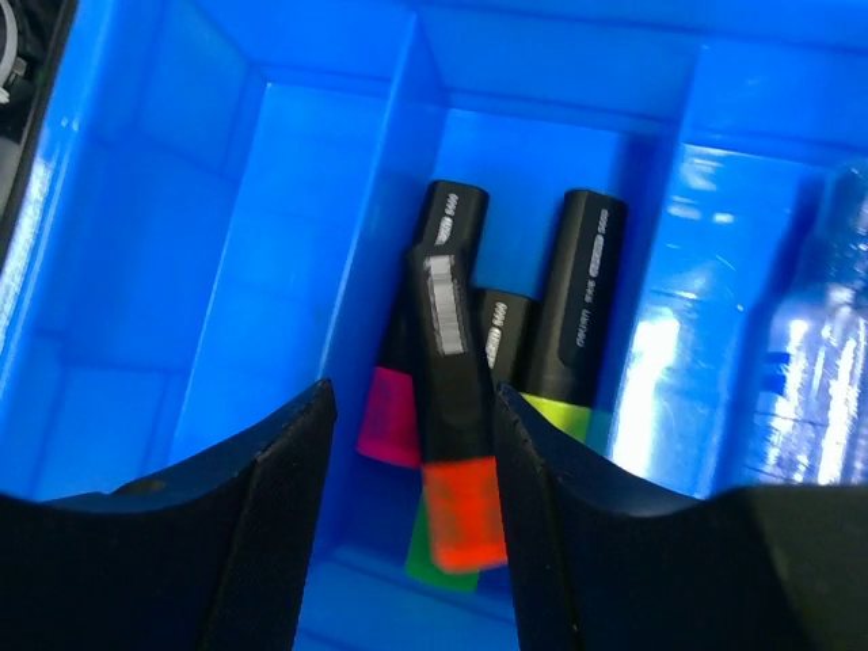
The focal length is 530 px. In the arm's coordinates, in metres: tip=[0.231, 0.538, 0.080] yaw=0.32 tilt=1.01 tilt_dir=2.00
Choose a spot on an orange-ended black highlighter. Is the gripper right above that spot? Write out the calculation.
Orange-ended black highlighter: at (455, 407)
Spot straight below the gripper: (429, 393)
Gap right in the picture ≈ 0.008 m
Gap up in the picture ≈ -0.005 m
Picture right, in the arm's axes = (cos(yaw), sin(yaw)) = (cos(0.32), sin(0.32)) = (0.949, 0.315)
Picture up, in the arm's axes = (-sin(yaw), cos(yaw)) = (-0.315, 0.949)
Move = gap right × picture right + gap up × picture up = 0.008 × (0.949, 0.315) + (-0.005) × (-0.315, 0.949) = (0.009, -0.002) m
New position = tip + move = (0.231, 0.538) + (0.009, -0.002) = (0.240, 0.536) m
Length of the move = √(0.009² + (-0.002)²) = 0.009 m
Lined up (within 0.02 m)? 0.009 < 0.02, so yes
